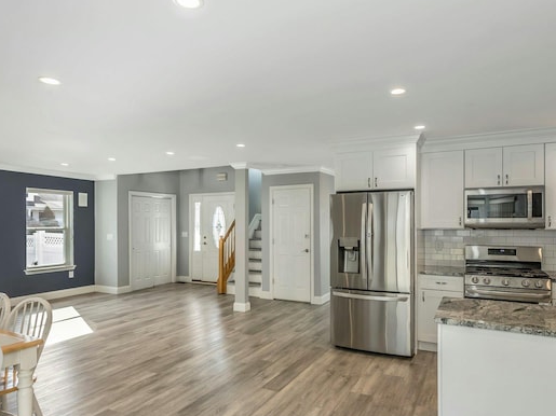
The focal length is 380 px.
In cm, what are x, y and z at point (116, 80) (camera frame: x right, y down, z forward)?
(-104, -83, 250)

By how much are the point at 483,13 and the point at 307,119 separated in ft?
6.09

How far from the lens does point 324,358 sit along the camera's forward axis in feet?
13.3

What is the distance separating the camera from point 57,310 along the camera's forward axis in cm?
629

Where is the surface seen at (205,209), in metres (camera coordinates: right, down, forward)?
(-1.68, 0.04, 8.93)

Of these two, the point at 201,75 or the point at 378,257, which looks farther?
the point at 378,257

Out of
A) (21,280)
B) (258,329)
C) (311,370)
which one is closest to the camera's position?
(311,370)

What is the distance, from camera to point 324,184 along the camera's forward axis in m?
6.65

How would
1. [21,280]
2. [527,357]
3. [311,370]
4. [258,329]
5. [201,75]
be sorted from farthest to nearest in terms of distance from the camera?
[21,280] → [258,329] → [311,370] → [201,75] → [527,357]

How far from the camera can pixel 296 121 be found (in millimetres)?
3458

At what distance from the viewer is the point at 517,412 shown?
186 centimetres

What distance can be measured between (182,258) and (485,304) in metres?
7.74

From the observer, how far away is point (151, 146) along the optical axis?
4.69m

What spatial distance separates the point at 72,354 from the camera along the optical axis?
169 inches

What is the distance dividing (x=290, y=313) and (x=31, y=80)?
463 cm

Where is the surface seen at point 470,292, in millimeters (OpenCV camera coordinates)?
(1997, 879, 3821)

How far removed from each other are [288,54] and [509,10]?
106 centimetres

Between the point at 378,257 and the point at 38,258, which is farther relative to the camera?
the point at 38,258

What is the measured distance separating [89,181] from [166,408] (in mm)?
6180

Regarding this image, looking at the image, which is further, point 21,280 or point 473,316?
point 21,280

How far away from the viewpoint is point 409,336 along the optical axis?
390 cm

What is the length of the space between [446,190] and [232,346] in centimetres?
307

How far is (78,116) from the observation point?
11.1 ft
